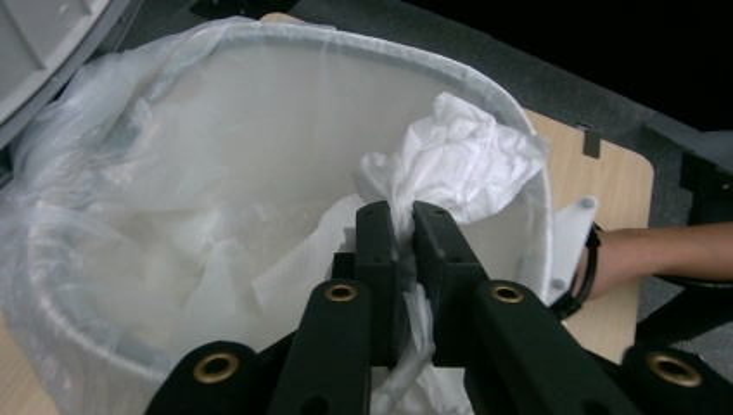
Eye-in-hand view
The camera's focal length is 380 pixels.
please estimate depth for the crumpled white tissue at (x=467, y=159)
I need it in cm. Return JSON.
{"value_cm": 14.0}

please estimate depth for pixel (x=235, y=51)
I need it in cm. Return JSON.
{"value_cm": 20.7}

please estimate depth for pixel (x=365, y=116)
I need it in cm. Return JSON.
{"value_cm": 23.7}

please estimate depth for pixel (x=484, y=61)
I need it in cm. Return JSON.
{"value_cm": 157.4}

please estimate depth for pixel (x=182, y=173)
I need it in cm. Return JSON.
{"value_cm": 20.9}

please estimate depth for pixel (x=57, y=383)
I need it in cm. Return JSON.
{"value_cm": 13.7}

